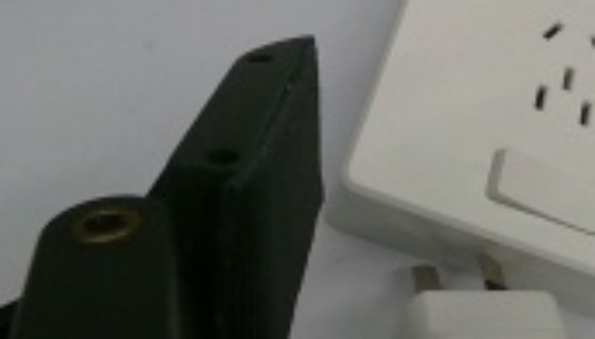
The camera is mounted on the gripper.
Estimate the camera's range to the surface at 579,219. Measure in centimeters. Answer: ~17.6 cm
For the surface at 492,202 and the surface at 188,57, whose distance to the camera is larger? Answer: The surface at 188,57
i need the depth for the surface at 351,202
Measure in centimeters. Answer: ~18.3 cm
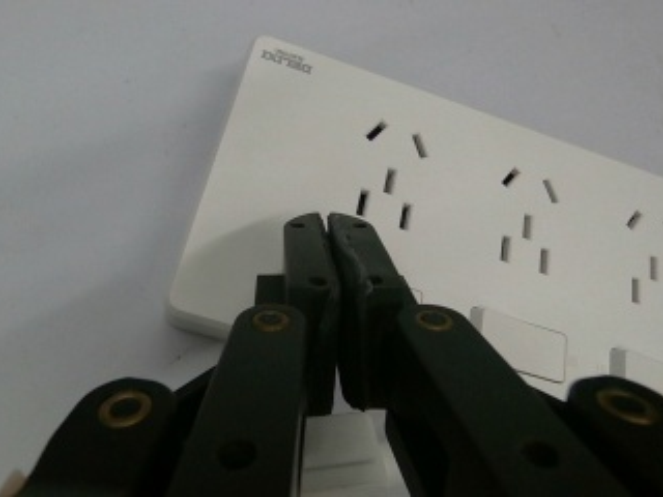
Estimate the camera's range to the surface at 284,81. Measure in centimeters. Answer: ~12.9 cm
For the surface at 661,377 and the surface at 657,125, whose distance to the camera is larger? Answer: The surface at 657,125
i need the depth for the surface at 69,166
Measure in centimeters. Answer: ~12.9 cm
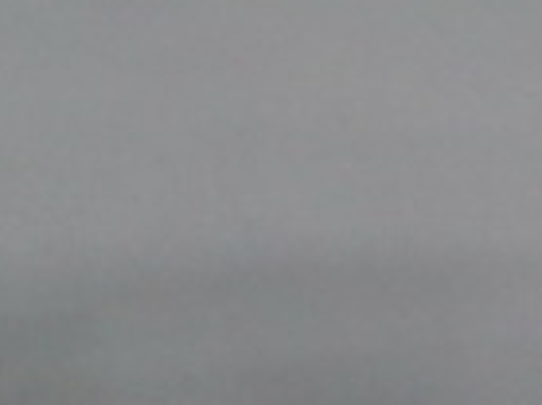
Estimate the camera's range to the surface at 481,181. Measure in centimeters. Answer: ~16.3 cm
For the surface at 356,220 and the surface at 157,5, whose distance to the camera is larger? Answer: The surface at 157,5
i need the depth for the surface at 387,134
Measure in centimeters. Answer: ~16.6 cm
